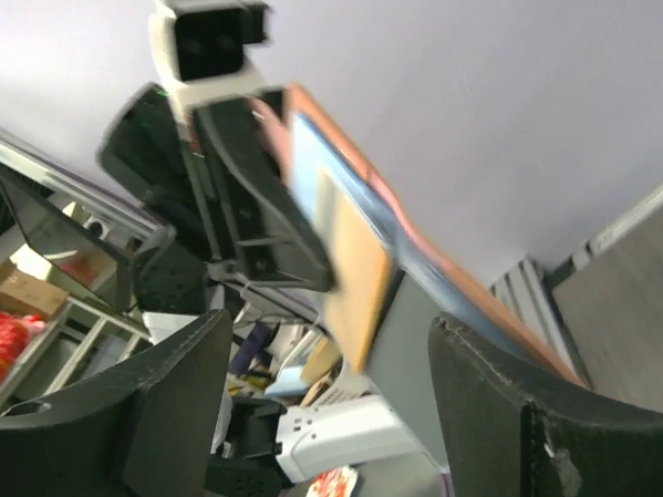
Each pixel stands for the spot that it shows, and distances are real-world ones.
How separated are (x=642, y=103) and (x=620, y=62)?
0.209 feet

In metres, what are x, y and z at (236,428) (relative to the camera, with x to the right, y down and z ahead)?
(-0.103, 0.196, 0.514)

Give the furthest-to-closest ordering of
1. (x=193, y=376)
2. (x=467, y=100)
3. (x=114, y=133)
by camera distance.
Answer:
1. (x=467, y=100)
2. (x=114, y=133)
3. (x=193, y=376)

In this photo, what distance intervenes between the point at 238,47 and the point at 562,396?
248 mm

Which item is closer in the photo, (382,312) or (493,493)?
(493,493)

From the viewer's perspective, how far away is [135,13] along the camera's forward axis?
582 mm

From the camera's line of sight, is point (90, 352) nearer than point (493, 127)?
No

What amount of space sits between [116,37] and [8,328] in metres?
3.691

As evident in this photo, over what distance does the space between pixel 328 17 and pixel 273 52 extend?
8.0 cm

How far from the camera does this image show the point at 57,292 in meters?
3.910

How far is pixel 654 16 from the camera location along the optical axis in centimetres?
53.7

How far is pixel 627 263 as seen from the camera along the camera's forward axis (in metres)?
0.557

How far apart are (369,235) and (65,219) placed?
552 millimetres

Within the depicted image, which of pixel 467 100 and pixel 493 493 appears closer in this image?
pixel 493 493

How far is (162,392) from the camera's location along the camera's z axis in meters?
0.091

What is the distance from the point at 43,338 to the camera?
3.713m

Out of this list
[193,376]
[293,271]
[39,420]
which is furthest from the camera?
[293,271]

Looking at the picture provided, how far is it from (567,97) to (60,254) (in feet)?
2.450

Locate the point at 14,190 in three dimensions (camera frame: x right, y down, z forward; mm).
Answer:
(-410, -74, 621)

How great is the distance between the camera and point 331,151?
17.3 centimetres

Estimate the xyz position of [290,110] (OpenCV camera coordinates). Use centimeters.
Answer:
(-1.6, -5.6, 19.5)

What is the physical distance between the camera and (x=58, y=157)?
70.6cm

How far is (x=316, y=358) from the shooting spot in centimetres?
101.1
